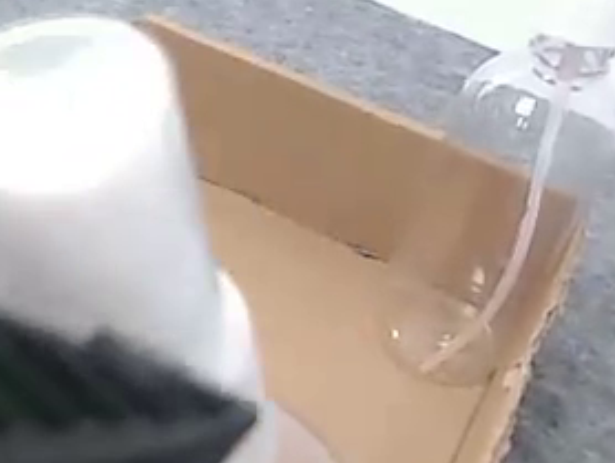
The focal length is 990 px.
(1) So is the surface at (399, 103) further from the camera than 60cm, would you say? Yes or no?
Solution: No.
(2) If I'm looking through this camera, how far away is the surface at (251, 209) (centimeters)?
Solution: About 36.4cm.
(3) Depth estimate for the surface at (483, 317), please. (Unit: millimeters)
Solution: Approximately 312mm.
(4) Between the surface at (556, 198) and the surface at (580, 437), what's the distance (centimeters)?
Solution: It comes to 7.9cm.
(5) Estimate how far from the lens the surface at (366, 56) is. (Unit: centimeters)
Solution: It's roughly 47.4cm from the lens.
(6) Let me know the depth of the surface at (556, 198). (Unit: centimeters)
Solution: 27.9cm, roughly.
